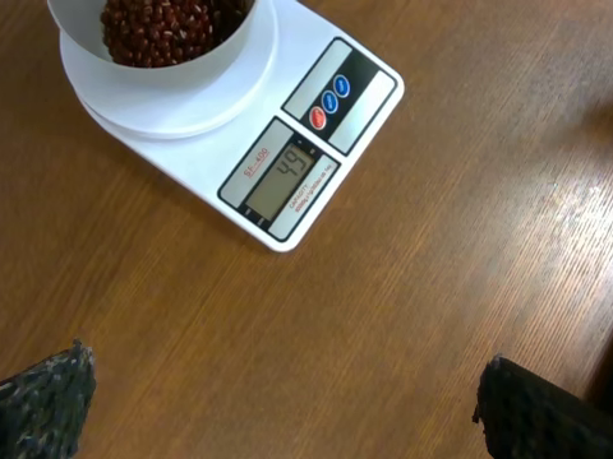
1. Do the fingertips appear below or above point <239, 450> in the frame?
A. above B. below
A
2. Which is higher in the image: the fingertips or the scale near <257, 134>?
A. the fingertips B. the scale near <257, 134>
B
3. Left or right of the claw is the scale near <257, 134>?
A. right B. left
B
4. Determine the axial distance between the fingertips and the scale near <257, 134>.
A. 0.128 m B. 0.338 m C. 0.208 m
C
